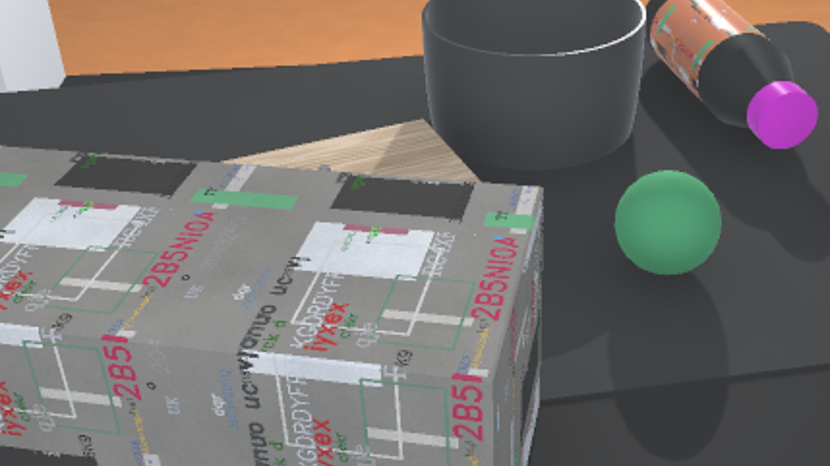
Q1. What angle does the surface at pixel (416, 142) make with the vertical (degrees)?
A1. 90

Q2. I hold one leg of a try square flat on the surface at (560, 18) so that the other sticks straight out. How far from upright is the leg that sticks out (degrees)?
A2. 89

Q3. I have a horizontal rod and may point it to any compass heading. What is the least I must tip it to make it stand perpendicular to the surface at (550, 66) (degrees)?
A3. 1

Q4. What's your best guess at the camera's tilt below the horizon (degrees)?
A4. 32

